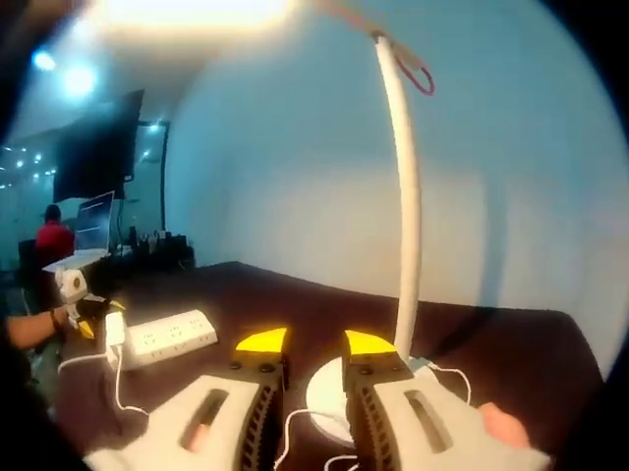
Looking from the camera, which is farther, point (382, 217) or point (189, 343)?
point (382, 217)

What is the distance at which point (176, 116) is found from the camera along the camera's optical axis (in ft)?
5.05

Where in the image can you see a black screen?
(93, 147)

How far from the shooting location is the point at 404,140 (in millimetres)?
150

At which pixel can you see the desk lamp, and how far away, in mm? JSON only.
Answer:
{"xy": [406, 196], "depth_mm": 156}

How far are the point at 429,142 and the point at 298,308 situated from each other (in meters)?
0.45

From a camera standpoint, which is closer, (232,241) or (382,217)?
(382,217)

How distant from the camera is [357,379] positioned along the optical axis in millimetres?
65

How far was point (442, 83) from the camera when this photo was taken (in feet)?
0.95

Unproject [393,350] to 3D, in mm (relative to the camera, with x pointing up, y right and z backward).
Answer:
(-52, 35, -81)

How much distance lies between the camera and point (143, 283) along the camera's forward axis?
0.54m

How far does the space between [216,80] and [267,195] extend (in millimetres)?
992

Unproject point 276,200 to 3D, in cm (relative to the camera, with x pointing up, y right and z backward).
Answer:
(12.4, -13.0, -65.7)

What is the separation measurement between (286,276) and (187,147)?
1338mm

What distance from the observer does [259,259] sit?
762 millimetres

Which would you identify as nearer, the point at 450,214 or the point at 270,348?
the point at 270,348

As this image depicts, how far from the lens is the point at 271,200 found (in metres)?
0.67

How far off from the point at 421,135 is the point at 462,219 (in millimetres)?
191

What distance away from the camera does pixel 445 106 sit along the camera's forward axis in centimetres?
30.4
